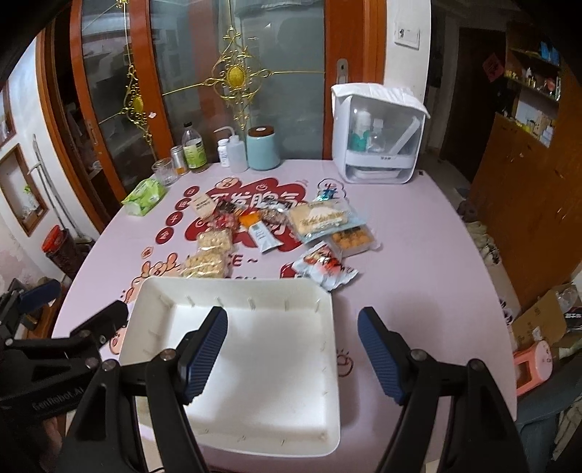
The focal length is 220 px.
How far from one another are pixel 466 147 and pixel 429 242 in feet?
9.226

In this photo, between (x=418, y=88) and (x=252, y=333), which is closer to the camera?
(x=252, y=333)

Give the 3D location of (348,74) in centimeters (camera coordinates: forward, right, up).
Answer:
(52.3, 18.0, 55.7)

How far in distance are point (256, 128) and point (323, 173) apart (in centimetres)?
26.1

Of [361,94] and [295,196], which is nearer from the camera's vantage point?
[361,94]

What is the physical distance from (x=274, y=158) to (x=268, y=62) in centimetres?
34.1

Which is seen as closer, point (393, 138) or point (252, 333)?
point (252, 333)

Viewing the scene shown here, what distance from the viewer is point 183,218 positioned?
0.556 metres

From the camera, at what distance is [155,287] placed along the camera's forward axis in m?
0.336

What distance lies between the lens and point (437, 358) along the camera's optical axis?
0.291m

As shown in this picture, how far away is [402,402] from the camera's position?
6.1 centimetres

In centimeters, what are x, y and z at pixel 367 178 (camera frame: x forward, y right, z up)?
(61.9, 22.8, 21.5)

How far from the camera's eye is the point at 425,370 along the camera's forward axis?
66 mm

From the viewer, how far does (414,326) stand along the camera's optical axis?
339 mm

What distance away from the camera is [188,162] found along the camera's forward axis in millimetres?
694

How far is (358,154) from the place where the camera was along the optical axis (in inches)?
21.39

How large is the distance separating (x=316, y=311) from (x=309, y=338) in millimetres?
50

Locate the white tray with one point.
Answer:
[327, 364]
